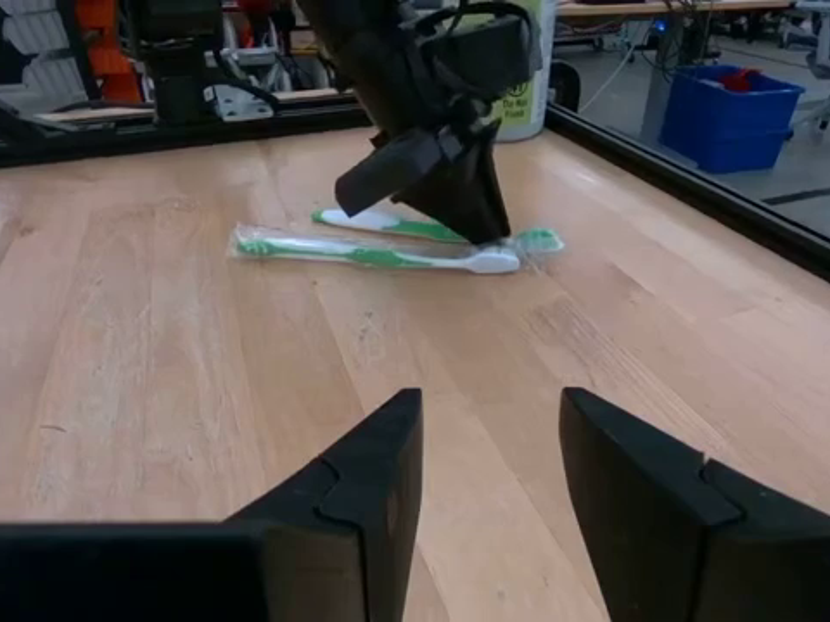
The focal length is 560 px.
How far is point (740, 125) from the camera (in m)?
2.488
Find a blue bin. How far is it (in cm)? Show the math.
Position in the image: (723, 126)
Edges: (668, 102), (785, 139)
Apparent span = √((785 - 668)² + (139 - 102)²) = 123 px
Real span ≈ 55.8 cm
Depth = focal length · real span / apparent span = 560 · 55.8 / 123 = 254.0 cm
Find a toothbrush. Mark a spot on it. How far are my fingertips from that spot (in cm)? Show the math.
Where the fingertips would meet: at (490, 408), depth ≈ 10.9 cm
Toothbrush: at (493, 260), depth ≈ 35.5 cm
Forward = object depth - fingertip depth = 35.5 - 10.9 = 24.6 cm
Right of the fingertips ≈ 2.6 cm
Down from the fingertips ≈ -5.2 cm
Total distance = √(forward² + right² + down²) = √(24.6² + 2.6² + (-5.2)²) = 25.3 cm
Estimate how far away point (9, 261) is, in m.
0.366
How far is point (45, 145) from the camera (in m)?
0.505
